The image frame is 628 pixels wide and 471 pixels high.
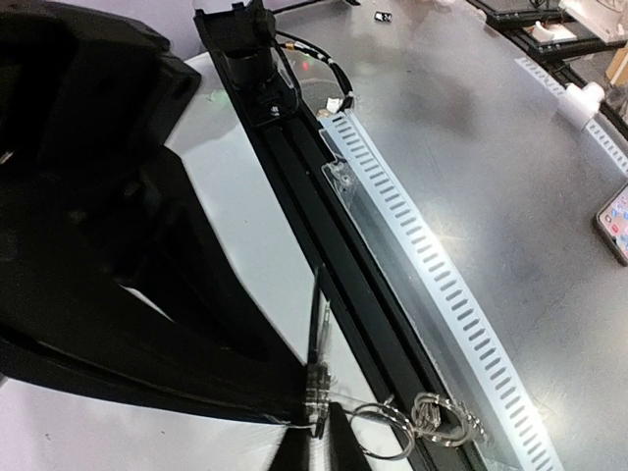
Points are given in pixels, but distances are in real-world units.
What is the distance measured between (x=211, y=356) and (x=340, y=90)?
431 mm

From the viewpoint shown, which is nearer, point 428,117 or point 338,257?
point 338,257

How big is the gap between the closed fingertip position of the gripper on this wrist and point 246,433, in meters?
0.217

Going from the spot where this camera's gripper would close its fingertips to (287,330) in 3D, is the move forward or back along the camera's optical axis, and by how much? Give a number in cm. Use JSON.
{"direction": "forward", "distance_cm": 21.0}

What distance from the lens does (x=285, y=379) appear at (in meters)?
0.080

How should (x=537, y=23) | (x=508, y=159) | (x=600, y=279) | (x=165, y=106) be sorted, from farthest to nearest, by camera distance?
1. (x=537, y=23)
2. (x=508, y=159)
3. (x=600, y=279)
4. (x=165, y=106)

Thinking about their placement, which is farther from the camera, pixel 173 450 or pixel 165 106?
pixel 173 450

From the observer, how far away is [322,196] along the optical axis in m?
0.364

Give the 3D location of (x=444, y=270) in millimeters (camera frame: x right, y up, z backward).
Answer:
(131, -32, -309)

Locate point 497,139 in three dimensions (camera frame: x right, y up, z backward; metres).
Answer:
(0.238, 0.124, -0.372)

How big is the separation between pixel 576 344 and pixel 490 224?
0.162 metres

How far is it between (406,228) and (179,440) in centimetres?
30.7

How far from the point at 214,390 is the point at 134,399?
0.019 metres

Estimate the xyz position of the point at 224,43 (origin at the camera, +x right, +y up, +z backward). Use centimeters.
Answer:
(-10.1, 22.9, -34.5)

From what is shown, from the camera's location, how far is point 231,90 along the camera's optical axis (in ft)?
1.483

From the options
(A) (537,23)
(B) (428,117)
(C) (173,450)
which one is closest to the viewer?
(C) (173,450)

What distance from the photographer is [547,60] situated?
1.454 ft

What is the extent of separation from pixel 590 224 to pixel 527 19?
1.543 ft

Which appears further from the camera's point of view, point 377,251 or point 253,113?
point 253,113

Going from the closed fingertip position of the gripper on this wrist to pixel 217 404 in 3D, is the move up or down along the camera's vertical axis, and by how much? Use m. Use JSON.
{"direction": "up", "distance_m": 0.017}

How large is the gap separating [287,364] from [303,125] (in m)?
0.369

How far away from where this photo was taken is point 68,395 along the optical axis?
284 millimetres

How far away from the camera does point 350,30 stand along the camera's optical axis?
0.499 metres

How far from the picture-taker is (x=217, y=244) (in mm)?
90

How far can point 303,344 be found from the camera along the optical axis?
296 mm

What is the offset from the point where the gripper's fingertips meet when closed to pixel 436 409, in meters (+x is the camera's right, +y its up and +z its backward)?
(0.108, -0.097, -0.163)

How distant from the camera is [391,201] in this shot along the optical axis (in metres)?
0.347
